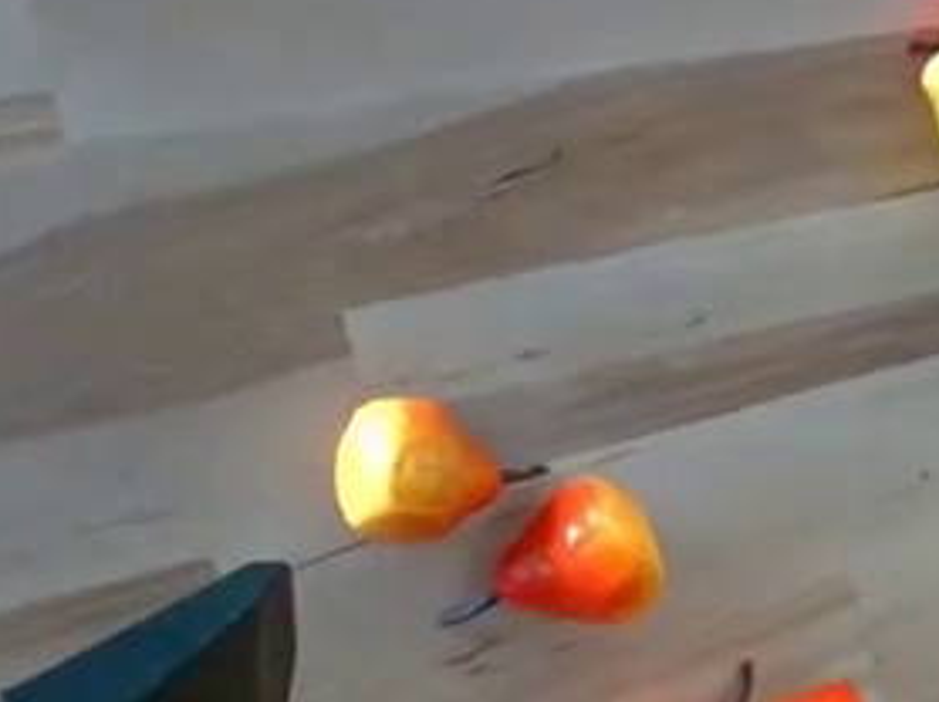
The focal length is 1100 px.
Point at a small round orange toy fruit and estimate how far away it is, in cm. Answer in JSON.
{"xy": [423, 477], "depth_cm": 21.4}
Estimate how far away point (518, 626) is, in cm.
25.0
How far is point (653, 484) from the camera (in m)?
0.26
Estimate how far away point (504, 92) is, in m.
0.25
